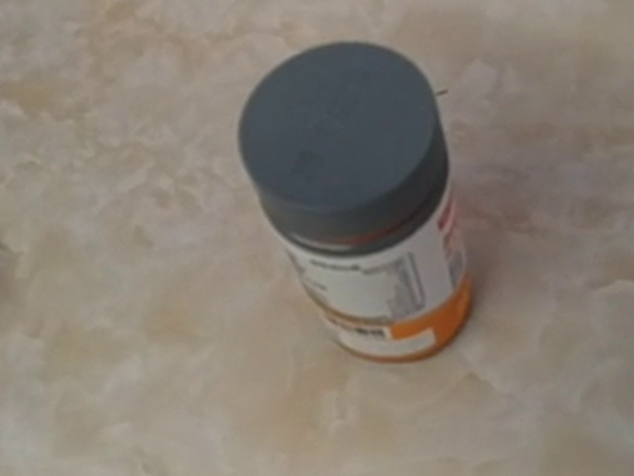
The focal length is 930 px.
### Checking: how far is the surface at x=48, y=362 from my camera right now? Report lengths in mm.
339mm.

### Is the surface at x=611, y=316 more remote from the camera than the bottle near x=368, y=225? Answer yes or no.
Yes.

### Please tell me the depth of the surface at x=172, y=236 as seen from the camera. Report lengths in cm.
35.3cm.

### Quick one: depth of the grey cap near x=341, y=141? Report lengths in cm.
22.7cm.

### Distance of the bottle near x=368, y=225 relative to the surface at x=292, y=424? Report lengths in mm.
108mm.

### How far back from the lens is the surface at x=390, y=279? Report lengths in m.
0.253m.

